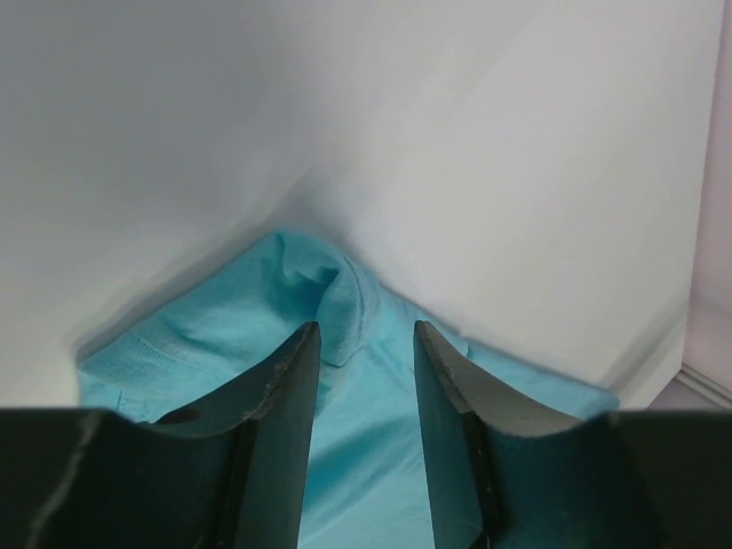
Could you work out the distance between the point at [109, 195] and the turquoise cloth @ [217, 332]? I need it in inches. ~2.3 inches
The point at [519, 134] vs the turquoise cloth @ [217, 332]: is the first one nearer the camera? no
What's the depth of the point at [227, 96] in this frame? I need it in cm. ~13.0 centimeters
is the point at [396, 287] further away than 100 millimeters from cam yes
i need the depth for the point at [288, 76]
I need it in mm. ~137 millimeters
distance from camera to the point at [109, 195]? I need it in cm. ~12.5 centimeters
